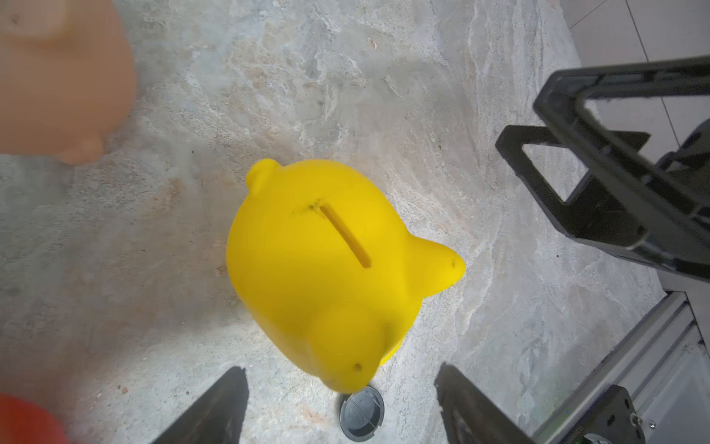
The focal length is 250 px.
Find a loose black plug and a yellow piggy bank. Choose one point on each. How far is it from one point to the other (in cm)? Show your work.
Loose black plug: at (361, 413), depth ≈ 19.3 cm
Yellow piggy bank: at (318, 261), depth ≈ 10.9 cm
Offset in the image plane ≈ 12.3 cm
Depth offset = 19.3 - 10.9 = 8.4 cm
Distance = sqrt(offset in the image plane^2 + depth offset^2) = sqrt(12.3^2 + 8.4^2) = 14.9 cm
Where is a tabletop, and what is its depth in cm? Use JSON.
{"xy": [153, 269], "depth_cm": 16.2}
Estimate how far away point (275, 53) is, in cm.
20.5
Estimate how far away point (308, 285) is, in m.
0.109
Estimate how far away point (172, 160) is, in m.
0.172
